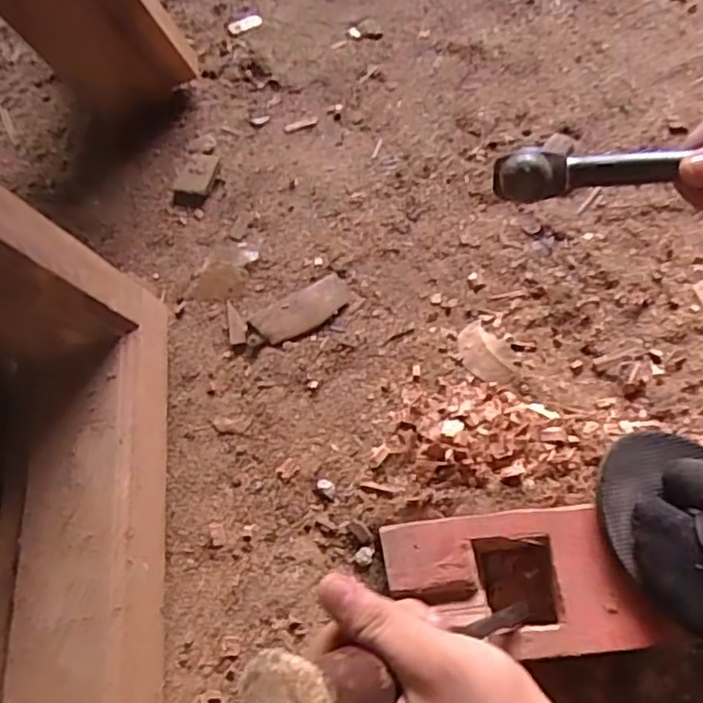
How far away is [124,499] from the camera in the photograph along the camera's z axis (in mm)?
449

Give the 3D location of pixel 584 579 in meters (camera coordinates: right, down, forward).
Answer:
(0.162, 0.158, 0.430)

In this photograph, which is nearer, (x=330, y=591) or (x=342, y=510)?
(x=330, y=591)

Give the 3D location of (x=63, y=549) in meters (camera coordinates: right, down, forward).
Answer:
(-0.205, 0.141, 0.441)

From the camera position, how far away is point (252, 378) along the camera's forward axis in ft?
1.819

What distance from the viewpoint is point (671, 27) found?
0.685 m

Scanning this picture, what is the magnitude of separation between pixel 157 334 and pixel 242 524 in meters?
0.177

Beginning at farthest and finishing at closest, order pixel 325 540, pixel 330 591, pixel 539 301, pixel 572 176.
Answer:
pixel 539 301 → pixel 325 540 → pixel 572 176 → pixel 330 591

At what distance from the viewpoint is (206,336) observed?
57.4 cm

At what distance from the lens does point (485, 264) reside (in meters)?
0.593

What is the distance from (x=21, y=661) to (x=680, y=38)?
0.842 m

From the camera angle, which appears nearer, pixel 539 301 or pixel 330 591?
pixel 330 591

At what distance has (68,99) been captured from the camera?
0.684 metres

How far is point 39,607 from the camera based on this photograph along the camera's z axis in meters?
0.430

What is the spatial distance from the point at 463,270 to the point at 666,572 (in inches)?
12.05

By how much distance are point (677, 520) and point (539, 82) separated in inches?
19.19

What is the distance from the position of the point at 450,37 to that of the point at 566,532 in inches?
22.45

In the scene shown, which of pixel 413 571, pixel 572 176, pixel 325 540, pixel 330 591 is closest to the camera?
pixel 330 591

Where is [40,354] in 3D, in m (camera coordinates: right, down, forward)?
(-0.250, 0.003, 0.497)

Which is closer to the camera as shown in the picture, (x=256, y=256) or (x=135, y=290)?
(x=135, y=290)

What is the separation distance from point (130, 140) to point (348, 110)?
244mm

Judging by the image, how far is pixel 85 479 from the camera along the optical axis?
459 millimetres

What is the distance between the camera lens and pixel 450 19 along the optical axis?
73.5 centimetres
